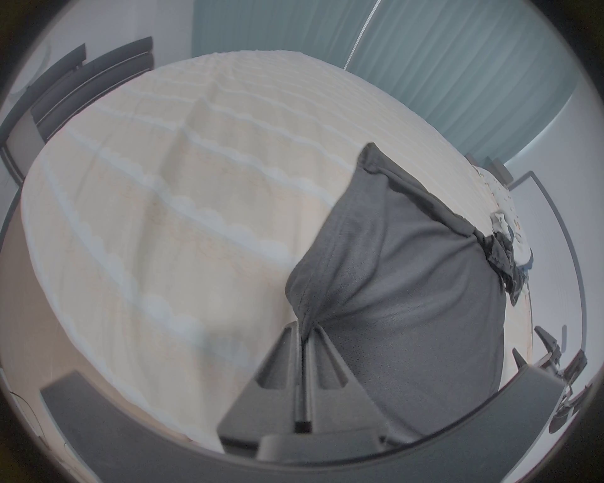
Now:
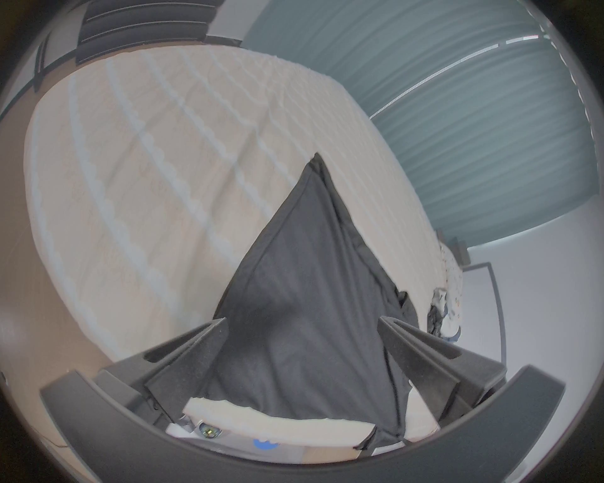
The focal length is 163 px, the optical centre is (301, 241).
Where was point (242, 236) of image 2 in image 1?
[199, 188]
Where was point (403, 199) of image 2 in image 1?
[415, 126]
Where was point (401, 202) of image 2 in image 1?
[414, 128]
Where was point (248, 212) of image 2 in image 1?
[205, 163]
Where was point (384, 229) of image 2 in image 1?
[405, 151]
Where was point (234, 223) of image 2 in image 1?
[188, 179]
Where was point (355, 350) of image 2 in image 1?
[426, 307]
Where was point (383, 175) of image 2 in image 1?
[380, 107]
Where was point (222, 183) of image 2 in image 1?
[170, 149]
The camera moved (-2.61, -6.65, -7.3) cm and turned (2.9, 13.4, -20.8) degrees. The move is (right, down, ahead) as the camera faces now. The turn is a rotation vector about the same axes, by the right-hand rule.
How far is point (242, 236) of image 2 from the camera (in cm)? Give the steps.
Same point in image 1: (199, 188)
Lens distortion: too large to triangulate
Depth by eye ≈ 17.6 cm
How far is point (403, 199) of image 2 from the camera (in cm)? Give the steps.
Same point in image 1: (415, 126)
Lens distortion: too large to triangulate
Depth by eye ≈ 70.2 cm
